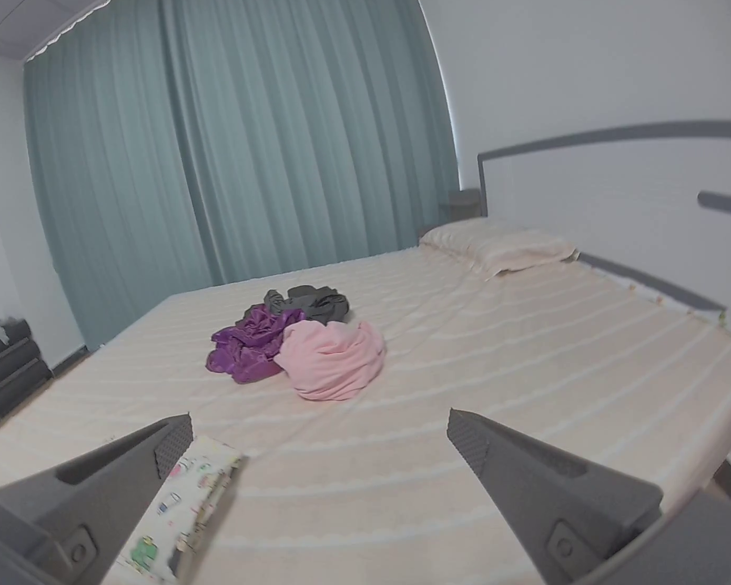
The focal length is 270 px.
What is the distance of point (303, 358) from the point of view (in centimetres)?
48.5

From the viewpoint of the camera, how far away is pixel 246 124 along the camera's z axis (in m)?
1.397

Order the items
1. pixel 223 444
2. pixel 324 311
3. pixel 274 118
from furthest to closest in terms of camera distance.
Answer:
pixel 274 118 → pixel 324 311 → pixel 223 444

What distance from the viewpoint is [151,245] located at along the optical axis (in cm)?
154.1

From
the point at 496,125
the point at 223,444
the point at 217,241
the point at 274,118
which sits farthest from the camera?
the point at 217,241

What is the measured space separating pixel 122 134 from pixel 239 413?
2.072 metres

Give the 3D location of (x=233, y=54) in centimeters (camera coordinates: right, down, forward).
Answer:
(-75.7, -150.6, 122.0)

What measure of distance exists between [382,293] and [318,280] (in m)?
0.394

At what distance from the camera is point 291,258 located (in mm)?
1727

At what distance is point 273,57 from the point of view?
50.51 inches

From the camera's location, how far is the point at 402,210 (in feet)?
5.893

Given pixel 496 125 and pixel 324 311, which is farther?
pixel 496 125

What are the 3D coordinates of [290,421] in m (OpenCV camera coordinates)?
(-0.124, 0.225, 0.434)

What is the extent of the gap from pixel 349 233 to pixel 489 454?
1736mm

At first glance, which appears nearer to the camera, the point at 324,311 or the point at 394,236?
the point at 324,311

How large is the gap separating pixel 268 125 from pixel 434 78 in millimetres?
1133

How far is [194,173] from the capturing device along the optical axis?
1446mm

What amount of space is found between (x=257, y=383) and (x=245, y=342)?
0.134 metres

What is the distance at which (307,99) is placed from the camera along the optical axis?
4.654 feet

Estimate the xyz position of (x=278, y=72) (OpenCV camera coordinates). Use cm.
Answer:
(-47.9, -135.5, 132.4)

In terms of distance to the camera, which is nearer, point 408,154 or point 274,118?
point 274,118

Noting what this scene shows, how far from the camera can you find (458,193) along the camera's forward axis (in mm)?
1747

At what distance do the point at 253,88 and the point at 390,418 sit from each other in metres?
1.854
